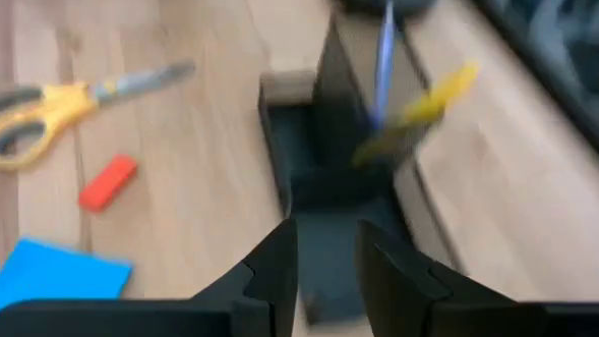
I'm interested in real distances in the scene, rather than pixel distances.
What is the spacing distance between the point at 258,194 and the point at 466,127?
23.0 cm

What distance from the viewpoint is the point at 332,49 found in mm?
262

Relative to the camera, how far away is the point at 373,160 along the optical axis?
0.794 feet

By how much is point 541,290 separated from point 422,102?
199 millimetres

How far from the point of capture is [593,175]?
34.3 centimetres

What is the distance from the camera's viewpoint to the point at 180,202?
0.262 meters

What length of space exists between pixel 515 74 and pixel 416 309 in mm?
432

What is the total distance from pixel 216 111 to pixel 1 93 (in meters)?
0.186

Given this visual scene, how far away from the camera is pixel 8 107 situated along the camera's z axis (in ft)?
0.870

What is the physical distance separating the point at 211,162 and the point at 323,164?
0.100 metres

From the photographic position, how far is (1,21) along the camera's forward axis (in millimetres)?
315

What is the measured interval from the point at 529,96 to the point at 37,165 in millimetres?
501

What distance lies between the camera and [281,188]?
272 millimetres

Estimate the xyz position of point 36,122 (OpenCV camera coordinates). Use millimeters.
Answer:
(-218, -38, 263)

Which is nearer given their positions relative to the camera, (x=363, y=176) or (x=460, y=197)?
(x=363, y=176)

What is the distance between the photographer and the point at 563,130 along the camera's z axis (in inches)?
14.38

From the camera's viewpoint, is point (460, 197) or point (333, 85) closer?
point (333, 85)

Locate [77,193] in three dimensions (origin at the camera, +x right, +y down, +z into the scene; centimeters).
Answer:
(-17.5, 2.0, 25.1)

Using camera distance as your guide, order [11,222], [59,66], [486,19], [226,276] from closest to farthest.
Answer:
[226,276], [11,222], [59,66], [486,19]

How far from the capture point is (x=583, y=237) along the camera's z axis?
30.5cm

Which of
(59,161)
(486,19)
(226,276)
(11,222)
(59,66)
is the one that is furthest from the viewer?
(486,19)

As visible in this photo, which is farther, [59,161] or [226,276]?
[59,161]

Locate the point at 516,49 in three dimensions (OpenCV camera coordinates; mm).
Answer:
(267, -147, 407)
